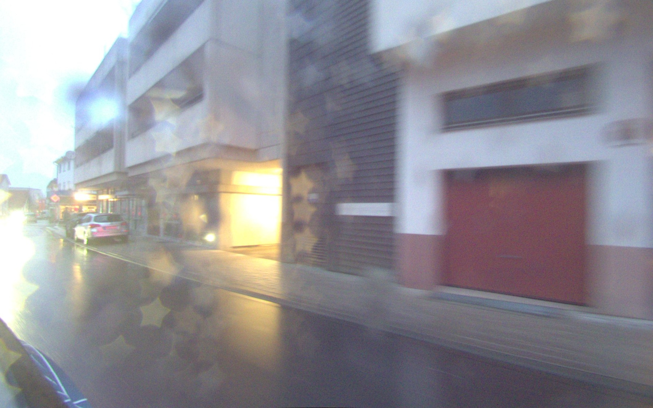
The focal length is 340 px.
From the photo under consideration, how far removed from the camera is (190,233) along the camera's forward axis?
1561 centimetres

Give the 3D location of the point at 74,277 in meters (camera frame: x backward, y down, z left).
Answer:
(-8.23, 1.75, 6.00)

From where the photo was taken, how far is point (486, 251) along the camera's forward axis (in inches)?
235

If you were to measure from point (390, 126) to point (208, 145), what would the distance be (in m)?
5.78

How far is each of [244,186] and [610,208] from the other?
38.0ft

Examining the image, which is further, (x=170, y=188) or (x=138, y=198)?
(x=138, y=198)

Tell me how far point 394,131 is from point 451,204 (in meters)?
1.89

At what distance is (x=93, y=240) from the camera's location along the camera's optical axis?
1598 centimetres

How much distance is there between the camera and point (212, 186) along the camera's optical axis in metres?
13.5

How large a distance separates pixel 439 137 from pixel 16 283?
926cm

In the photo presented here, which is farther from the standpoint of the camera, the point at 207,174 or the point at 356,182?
the point at 207,174

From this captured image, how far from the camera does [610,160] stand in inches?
187

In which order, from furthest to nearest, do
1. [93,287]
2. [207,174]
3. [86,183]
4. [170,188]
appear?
[86,183], [170,188], [93,287], [207,174]

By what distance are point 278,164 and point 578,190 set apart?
27.5 ft

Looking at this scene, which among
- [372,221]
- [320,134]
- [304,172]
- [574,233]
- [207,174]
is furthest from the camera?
[207,174]

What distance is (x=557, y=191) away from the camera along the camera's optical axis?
5.31m

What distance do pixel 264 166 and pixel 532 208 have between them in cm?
873

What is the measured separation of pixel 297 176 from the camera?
382 inches

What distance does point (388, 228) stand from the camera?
7.11 meters

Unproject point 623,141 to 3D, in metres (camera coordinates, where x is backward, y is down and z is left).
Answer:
(-4.69, -0.82, -4.17)

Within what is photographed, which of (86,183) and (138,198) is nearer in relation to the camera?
(138,198)

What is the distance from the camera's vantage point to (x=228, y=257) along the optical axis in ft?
36.9

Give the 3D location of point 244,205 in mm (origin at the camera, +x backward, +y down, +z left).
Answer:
(-13886, 125, 3144)
